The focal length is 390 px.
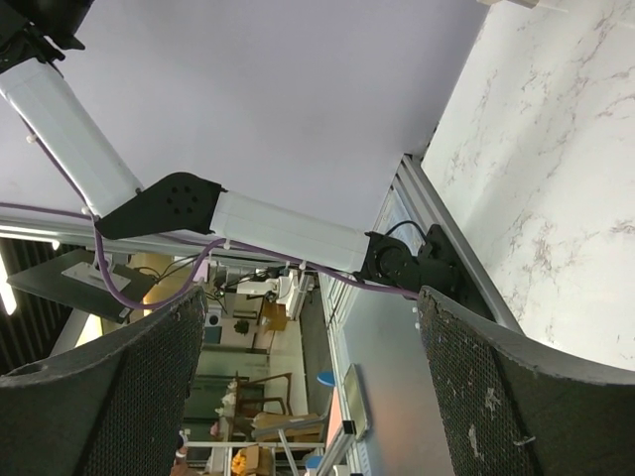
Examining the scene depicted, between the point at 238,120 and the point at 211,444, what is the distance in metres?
3.631

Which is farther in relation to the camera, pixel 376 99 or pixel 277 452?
pixel 277 452

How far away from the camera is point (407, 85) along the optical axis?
2.247 ft

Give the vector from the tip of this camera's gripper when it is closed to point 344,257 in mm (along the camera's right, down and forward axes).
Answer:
(38, 2, 328)

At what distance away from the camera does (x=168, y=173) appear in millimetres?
749

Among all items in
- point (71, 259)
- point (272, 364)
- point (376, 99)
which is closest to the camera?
point (376, 99)

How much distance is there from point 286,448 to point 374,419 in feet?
9.792

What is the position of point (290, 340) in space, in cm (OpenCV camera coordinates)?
(-34.4, 137.8, 526.1)

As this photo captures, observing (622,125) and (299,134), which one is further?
(299,134)

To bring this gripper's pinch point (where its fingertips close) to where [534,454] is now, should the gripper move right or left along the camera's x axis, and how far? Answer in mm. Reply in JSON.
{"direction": "right", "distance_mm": 42}

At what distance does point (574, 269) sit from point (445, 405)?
12.69 inches

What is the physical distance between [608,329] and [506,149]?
0.245 meters

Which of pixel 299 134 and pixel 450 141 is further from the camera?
pixel 299 134

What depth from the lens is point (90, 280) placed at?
805 mm

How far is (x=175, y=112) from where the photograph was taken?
2.217 feet

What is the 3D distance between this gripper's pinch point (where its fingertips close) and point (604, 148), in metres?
0.347

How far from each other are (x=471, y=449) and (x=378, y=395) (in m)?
0.703

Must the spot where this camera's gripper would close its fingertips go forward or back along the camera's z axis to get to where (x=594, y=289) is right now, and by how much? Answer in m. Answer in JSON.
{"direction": "forward", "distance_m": 0.192}

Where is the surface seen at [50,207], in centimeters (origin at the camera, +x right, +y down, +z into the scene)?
(-53.8, -6.3, 77.8)

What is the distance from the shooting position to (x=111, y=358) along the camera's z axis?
8.2 cm

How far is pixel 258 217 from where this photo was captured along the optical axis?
0.448m

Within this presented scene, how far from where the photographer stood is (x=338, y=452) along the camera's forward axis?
2.862 feet

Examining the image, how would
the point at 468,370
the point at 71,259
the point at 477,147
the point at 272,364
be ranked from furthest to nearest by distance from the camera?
the point at 272,364
the point at 71,259
the point at 477,147
the point at 468,370

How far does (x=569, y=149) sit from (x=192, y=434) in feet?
16.818

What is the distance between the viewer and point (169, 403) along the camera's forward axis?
0.110m

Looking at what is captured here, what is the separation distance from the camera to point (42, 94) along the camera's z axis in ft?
1.310

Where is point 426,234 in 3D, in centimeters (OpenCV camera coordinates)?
(17.9, -0.7, 62.7)
